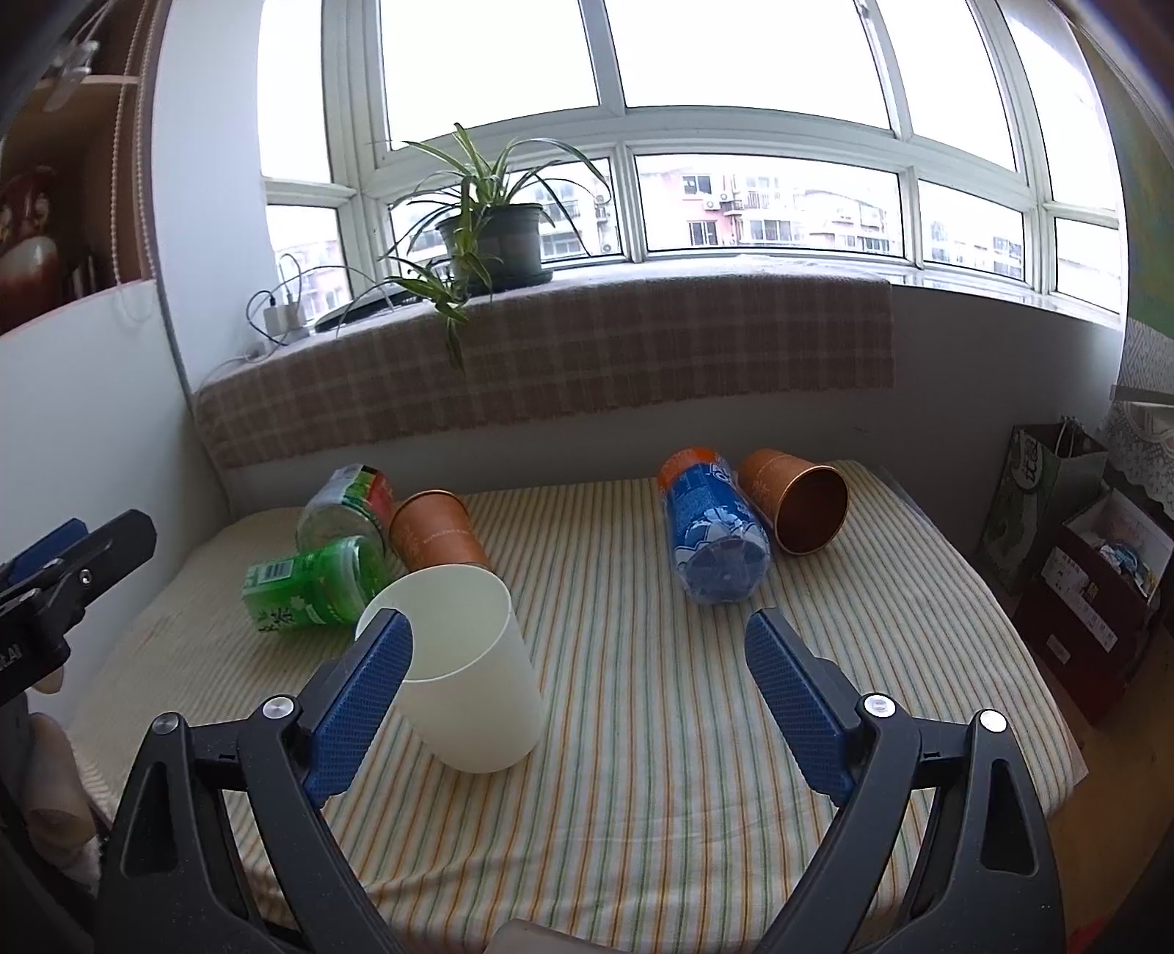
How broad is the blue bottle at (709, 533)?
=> roughly 5.9 cm
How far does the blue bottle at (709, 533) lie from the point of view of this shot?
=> About 26.7 cm from the camera.
